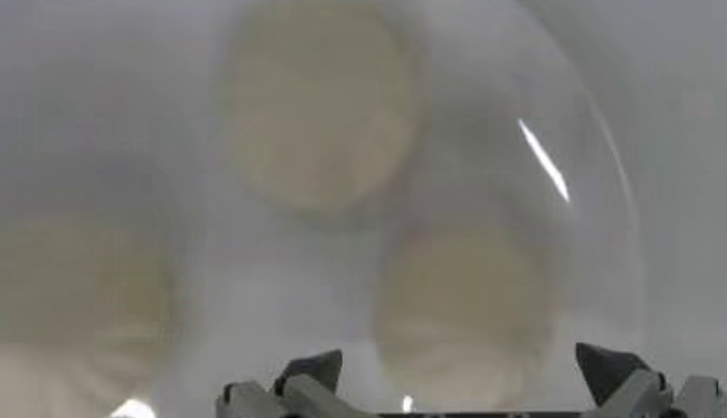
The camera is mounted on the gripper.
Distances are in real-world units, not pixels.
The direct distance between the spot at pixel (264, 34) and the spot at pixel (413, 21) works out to 0.06 m.
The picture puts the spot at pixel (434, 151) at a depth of 0.24 m.
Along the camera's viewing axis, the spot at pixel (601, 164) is 0.26 m out.
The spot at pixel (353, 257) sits 0.25 m from the camera.
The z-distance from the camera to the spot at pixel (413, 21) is 0.23 m.
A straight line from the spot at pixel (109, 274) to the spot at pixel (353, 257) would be 0.09 m long.
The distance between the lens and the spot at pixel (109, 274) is 0.23 m.
